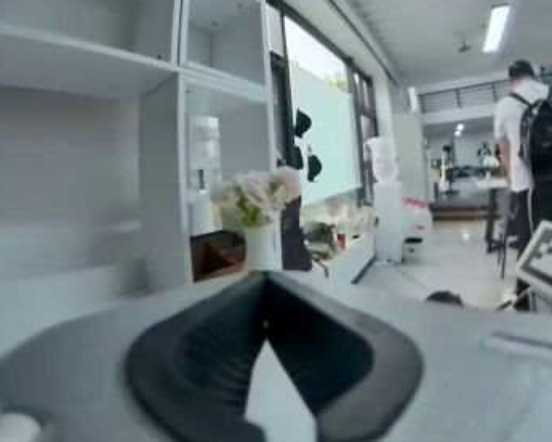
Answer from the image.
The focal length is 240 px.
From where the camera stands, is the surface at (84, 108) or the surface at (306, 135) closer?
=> the surface at (84, 108)
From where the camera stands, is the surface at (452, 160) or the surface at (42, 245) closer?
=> the surface at (42, 245)
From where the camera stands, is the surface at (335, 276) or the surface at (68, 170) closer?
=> the surface at (68, 170)
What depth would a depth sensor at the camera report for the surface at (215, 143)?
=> 507 millimeters
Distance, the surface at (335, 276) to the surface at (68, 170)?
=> 1594 millimeters
